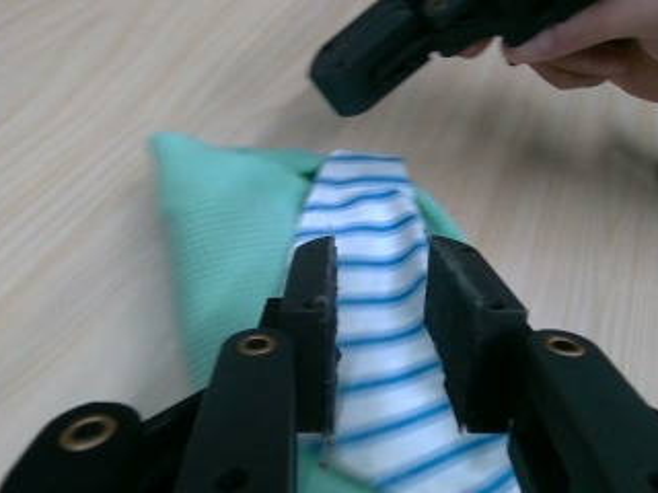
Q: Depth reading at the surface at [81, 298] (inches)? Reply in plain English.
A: From where the picture was taken, the surface at [81, 298] is about 6.6 inches away.
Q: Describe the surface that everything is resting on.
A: A pale wood-grain surface
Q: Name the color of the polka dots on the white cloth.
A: No polka dots; it has blue stripes
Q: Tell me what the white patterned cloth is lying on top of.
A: It is lying on top of a teal green cloth.
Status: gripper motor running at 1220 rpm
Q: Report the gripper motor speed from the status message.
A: 1220 rpm
